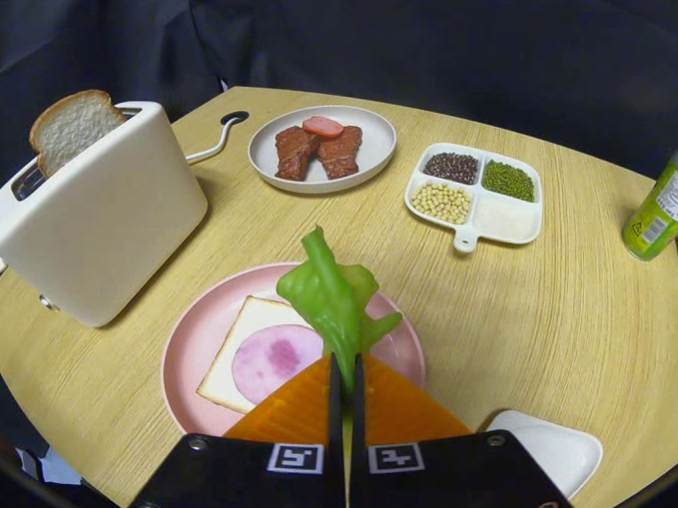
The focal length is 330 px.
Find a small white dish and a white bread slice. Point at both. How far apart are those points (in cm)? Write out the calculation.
Small white dish: pixel (376, 148), depth ≈ 45.0 cm
White bread slice: pixel (84, 115), depth ≈ 20.2 cm
Offset in the image plane ≈ 27.2 cm
Depth offset = 45.0 - 20.2 = 24.8 cm
Straight-line distance = √(offset in the image plane² + depth offset²) = √(27.2² + 24.8²) = 36.8 cm
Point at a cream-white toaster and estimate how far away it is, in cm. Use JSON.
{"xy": [84, 228], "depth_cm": 20.9}
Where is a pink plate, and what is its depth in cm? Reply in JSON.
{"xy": [204, 417], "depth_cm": 19.2}
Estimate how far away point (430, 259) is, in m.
0.318
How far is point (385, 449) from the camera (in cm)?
6.4
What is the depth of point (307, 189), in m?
0.374
